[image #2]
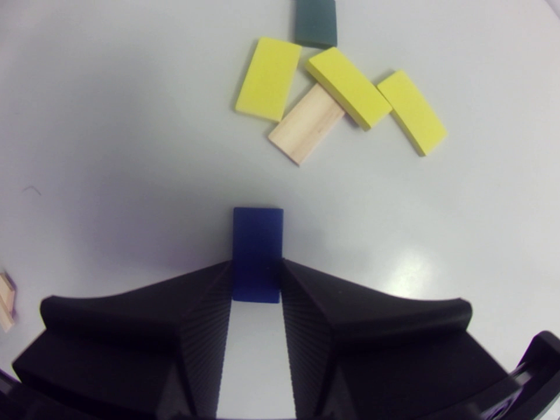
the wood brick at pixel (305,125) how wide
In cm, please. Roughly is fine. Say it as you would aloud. Two centimetres.
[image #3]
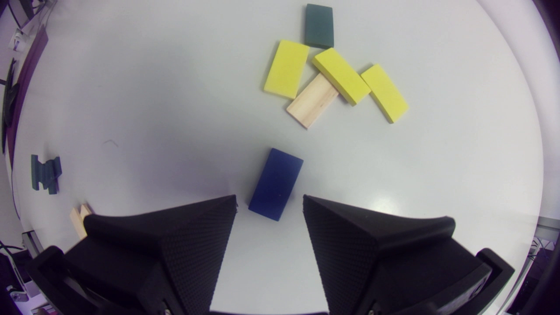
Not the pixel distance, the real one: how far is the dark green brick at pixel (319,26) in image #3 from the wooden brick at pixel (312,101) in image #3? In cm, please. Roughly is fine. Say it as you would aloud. Six centimetres.
